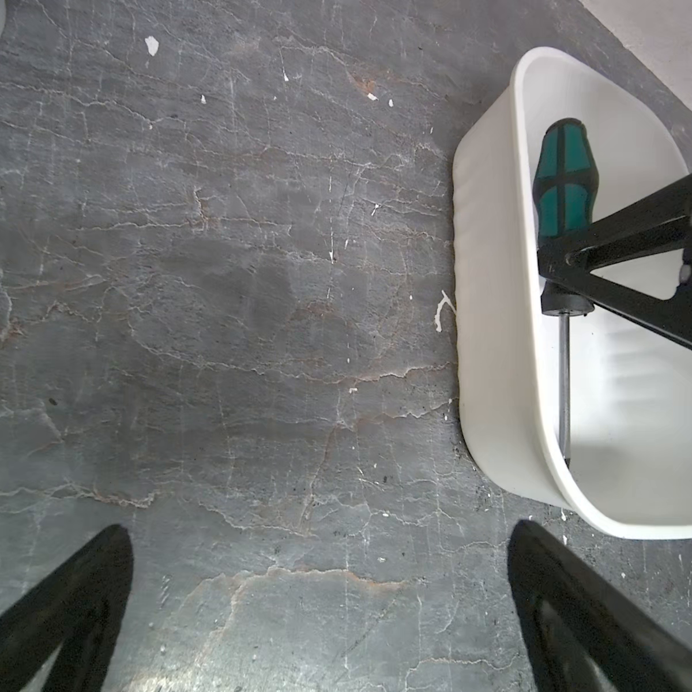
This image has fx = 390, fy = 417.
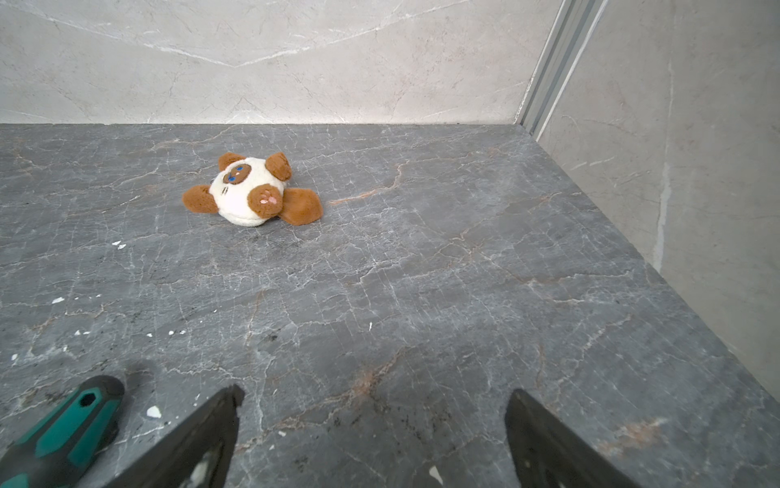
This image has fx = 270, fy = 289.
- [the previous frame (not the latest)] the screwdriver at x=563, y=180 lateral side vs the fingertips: right
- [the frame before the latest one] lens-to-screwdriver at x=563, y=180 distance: 21 cm
